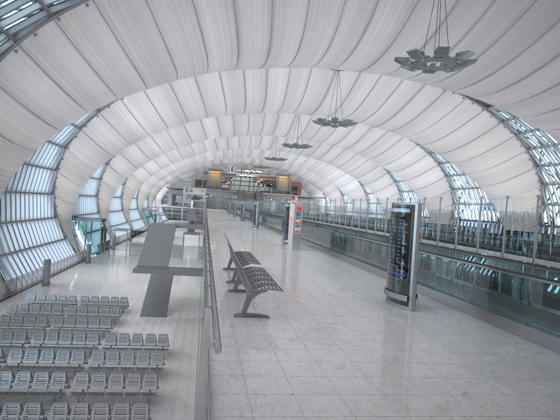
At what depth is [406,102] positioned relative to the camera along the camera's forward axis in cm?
4732

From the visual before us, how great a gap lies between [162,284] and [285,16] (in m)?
17.8

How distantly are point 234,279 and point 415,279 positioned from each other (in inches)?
147

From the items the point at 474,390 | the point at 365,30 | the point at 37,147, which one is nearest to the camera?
the point at 474,390

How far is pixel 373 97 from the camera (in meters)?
47.1

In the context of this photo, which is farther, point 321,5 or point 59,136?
point 59,136

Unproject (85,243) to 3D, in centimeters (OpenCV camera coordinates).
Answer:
(-2067, 357, 5142)

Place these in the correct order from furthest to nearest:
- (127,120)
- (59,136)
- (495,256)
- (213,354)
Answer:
(127,120)
(59,136)
(495,256)
(213,354)

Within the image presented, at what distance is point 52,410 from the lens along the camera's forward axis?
13.2m

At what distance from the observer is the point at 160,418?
1473 centimetres

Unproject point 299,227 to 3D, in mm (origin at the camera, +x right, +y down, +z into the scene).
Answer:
(786, 700, 19096)

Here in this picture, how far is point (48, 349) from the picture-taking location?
17799 mm

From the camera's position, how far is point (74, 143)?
43.6 metres

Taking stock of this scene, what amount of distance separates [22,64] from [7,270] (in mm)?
14779

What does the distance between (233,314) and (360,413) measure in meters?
3.39

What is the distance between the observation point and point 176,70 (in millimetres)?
30747

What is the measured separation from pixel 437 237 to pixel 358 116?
39.9 m

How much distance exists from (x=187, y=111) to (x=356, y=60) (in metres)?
19.9

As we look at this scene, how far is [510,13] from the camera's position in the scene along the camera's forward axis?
27458 mm

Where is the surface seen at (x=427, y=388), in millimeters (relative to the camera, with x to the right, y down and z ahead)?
(1432, 1729, 4711)

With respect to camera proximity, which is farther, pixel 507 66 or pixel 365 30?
pixel 507 66

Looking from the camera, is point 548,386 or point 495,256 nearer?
point 548,386

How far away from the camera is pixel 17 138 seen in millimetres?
28379
